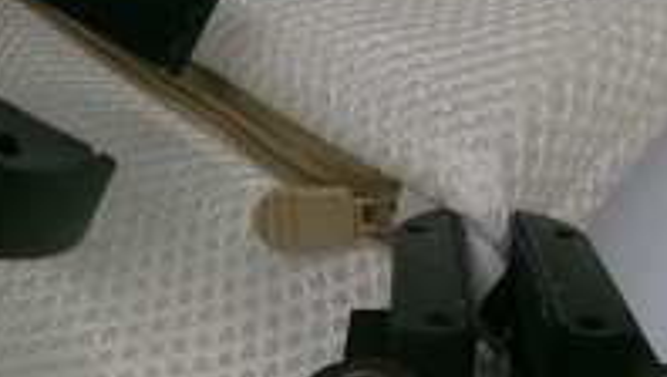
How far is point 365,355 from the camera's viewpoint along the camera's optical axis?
80mm

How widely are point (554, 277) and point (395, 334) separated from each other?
20 millimetres

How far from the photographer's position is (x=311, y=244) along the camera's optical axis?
0.107 m

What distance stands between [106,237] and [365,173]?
0.153 feet

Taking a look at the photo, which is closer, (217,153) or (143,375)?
(143,375)

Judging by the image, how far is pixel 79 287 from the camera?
0.123 m

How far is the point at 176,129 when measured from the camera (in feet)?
0.462

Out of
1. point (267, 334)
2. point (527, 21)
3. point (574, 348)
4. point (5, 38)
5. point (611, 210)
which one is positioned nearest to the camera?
point (574, 348)

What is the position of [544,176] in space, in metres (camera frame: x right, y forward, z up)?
(0.031, 0.104, 0.002)

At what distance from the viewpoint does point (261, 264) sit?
11.4 cm

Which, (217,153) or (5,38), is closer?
(217,153)

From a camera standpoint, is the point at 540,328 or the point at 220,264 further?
the point at 220,264

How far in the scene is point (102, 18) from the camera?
110 millimetres

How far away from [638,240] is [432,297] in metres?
0.082

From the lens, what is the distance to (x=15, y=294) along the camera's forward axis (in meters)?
0.126

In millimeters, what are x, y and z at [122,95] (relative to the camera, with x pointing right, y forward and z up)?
(-41, 153, 18)

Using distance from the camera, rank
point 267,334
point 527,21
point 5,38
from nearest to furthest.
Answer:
1. point 267,334
2. point 527,21
3. point 5,38

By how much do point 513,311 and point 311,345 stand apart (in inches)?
1.14

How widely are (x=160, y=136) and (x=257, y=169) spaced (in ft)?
0.078

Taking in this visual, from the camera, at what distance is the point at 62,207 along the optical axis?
8.6cm

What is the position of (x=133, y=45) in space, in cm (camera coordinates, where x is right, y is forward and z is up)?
(-2.9, 11.3, 2.1)

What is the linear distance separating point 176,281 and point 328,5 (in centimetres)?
5.8

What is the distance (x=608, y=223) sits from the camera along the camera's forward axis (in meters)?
0.146
